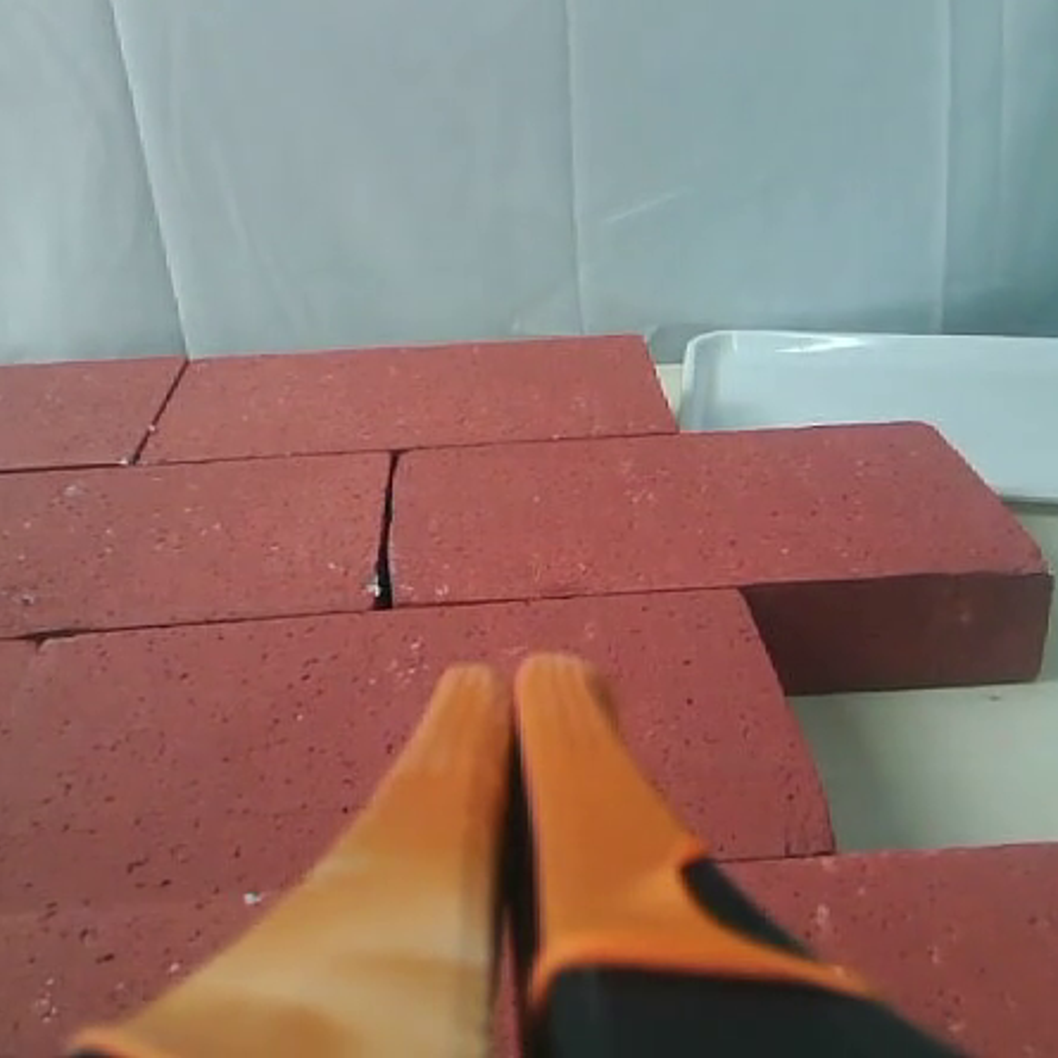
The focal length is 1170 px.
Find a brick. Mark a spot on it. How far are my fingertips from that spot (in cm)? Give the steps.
Where the fingertips would meet: pixel (519, 748), depth: about 12.0 cm
Brick: pixel (885, 571), depth: about 41.7 cm
Ahead = object depth - fingertip depth = 41.7 - 12.0 = 29.7 cm
Right of the fingertips: about 12.9 cm
Down from the fingertips: about 1.6 cm
Distance = sqrt(ahead^2 + right^2 + down^2) = sqrt(29.7^2 + 12.9^2 + 1.6^2) = 32.4 cm
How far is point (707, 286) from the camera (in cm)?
71.8
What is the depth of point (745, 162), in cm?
68.4
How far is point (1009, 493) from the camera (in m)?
0.544
